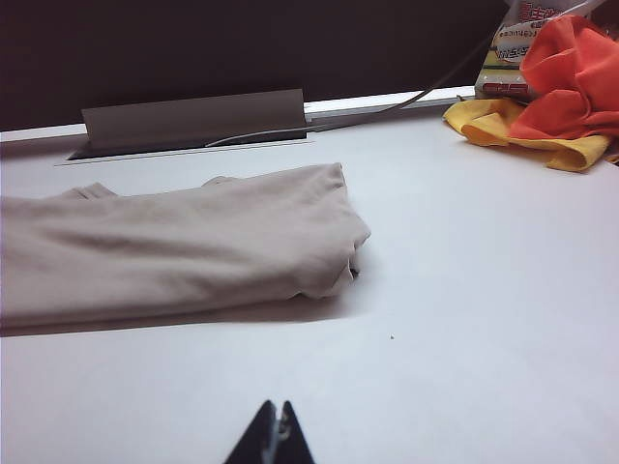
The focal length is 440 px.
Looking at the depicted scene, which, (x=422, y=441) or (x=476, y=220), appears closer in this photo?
(x=422, y=441)

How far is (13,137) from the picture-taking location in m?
0.799

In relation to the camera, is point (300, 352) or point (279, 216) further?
point (279, 216)

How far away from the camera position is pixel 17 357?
1.035 feet

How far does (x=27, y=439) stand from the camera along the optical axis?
0.836 ft

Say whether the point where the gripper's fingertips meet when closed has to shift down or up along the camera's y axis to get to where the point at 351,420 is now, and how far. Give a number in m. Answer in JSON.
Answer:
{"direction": "down", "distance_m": 0.070}

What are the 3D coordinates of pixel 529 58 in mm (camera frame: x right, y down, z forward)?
(282, -226, 581)

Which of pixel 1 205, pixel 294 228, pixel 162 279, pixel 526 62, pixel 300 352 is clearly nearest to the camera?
pixel 300 352

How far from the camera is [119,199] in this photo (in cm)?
48.8

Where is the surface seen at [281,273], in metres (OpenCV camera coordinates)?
(-0.024, 0.031, 0.325)

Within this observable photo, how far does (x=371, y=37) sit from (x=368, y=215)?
15.03 inches

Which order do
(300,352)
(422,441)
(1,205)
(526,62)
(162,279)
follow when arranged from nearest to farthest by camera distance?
1. (422,441)
2. (300,352)
3. (162,279)
4. (1,205)
5. (526,62)

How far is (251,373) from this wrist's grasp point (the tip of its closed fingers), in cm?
20.0

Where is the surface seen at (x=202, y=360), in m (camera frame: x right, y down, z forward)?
(-0.076, 0.088, 0.299)

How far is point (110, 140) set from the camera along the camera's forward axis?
745 millimetres

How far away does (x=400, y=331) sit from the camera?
30.6 centimetres

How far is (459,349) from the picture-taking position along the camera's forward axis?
0.288 metres

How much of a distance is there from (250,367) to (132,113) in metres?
0.582

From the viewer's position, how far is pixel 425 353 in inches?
11.31

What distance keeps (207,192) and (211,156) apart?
192 millimetres

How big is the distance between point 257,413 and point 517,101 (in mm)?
554

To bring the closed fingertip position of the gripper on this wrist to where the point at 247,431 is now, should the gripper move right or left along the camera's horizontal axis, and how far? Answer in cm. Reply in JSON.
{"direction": "left", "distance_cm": 2.5}

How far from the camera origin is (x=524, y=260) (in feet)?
1.198

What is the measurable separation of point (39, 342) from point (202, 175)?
306 mm

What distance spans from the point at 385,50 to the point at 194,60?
1.003 feet

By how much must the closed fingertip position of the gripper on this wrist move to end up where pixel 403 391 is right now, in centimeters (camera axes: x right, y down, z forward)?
(6.2, 5.9, 16.7)
